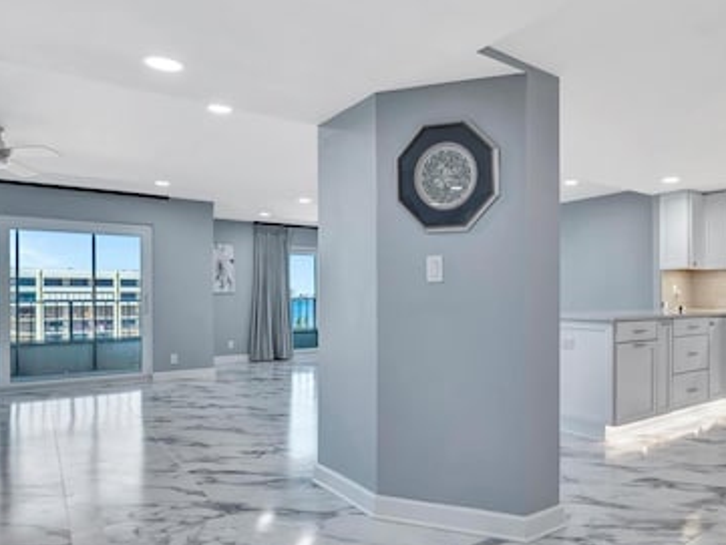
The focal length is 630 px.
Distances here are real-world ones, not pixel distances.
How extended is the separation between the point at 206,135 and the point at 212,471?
2597mm

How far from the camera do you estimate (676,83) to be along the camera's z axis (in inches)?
123

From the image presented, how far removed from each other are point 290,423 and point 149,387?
3057 millimetres

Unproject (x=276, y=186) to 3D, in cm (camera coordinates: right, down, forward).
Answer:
(-92, -96, 733)

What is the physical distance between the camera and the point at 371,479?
3.17 meters

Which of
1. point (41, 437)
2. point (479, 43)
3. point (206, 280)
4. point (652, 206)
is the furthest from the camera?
point (206, 280)

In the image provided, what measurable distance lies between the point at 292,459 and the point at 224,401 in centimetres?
272

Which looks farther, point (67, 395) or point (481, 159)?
point (67, 395)

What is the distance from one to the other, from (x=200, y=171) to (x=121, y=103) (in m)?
2.36

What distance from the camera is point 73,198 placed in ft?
26.5

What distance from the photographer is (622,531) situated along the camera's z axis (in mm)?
2682

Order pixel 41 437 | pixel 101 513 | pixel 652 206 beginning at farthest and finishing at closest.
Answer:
1. pixel 652 206
2. pixel 41 437
3. pixel 101 513

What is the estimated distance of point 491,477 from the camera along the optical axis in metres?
2.80

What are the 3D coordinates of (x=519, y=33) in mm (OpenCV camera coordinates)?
(658, -989, 2566)

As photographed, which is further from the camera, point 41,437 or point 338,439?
point 41,437

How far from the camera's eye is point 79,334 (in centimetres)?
879

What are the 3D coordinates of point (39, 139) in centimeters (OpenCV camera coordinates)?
(-254, -105, 556)

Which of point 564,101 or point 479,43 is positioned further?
point 564,101

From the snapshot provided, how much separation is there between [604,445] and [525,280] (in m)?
2.24

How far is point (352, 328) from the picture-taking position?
3.39 m

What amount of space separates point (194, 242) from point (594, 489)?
267 inches

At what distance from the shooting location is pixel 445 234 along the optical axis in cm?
299

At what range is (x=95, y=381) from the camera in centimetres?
817
